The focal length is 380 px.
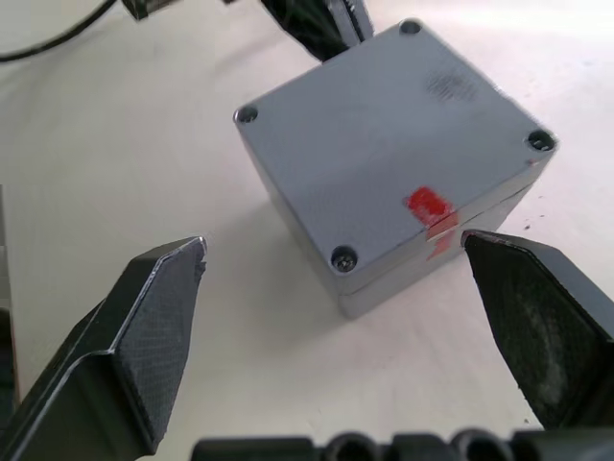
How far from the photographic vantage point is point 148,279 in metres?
0.071

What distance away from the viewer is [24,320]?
0.571ft

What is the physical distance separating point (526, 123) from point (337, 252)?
69 millimetres

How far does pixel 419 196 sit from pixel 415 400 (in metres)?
0.075

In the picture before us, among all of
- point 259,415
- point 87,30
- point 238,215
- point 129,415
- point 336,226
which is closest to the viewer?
point 129,415

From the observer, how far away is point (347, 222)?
0.105 m

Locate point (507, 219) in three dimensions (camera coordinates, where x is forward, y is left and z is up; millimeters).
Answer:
(154, -83, 3)

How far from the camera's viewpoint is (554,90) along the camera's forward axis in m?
0.179

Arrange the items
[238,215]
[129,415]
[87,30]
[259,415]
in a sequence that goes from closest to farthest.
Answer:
1. [129,415]
2. [259,415]
3. [238,215]
4. [87,30]

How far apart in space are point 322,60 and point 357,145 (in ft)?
0.198

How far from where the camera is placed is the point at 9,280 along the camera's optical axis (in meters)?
0.185

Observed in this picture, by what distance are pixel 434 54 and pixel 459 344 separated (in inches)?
4.06

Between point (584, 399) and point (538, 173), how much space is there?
0.074 metres

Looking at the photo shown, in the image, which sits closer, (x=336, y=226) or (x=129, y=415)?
(x=129, y=415)

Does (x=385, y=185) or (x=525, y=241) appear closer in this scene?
(x=525, y=241)

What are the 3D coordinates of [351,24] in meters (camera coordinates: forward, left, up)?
(0.149, -0.018, 0.081)

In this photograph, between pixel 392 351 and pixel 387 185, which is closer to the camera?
pixel 387 185

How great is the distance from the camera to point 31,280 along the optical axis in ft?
0.599

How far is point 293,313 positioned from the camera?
5.99 inches

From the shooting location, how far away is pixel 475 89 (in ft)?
0.388

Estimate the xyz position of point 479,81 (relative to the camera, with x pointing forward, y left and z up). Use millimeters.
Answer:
(119, -55, 47)

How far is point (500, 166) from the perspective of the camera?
104mm

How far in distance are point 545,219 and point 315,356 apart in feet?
0.356
